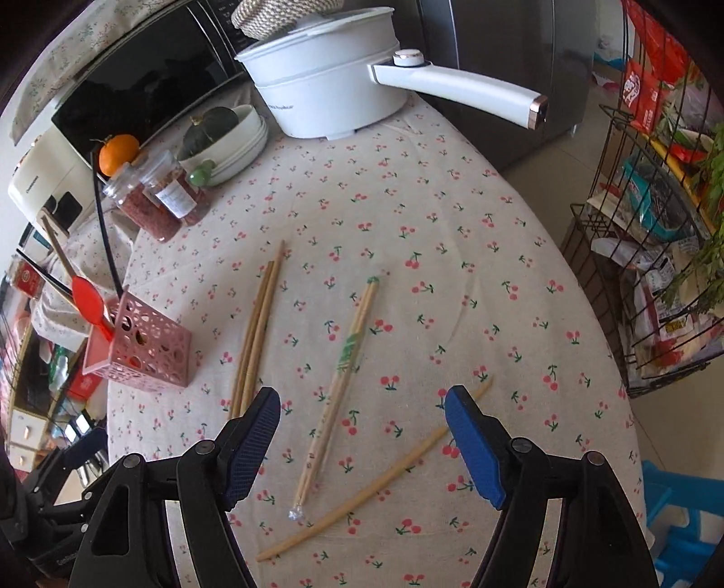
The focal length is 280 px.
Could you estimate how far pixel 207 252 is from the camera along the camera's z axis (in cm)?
31.6

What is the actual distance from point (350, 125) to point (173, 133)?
0.422 metres

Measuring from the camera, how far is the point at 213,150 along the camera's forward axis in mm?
305

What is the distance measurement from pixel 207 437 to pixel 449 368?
0.738ft

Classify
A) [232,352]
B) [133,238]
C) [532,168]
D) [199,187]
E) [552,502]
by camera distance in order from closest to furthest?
1. [552,502]
2. [232,352]
3. [199,187]
4. [133,238]
5. [532,168]

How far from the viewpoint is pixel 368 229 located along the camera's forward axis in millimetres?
266

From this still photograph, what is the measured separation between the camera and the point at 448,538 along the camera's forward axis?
0.140m

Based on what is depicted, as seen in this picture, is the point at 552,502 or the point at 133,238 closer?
the point at 552,502

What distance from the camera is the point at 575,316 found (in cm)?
17.9

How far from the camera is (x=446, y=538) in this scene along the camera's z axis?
14.0 centimetres

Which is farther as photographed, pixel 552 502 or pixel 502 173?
pixel 502 173

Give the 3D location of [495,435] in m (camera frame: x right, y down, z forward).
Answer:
(0.043, 0.038, 0.078)

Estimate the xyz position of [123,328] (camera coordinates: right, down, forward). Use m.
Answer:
(-0.211, 0.009, 0.177)

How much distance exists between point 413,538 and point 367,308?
0.182m

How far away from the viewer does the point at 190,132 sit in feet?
1.001

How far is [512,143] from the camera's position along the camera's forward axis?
549mm

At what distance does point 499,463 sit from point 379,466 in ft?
0.431
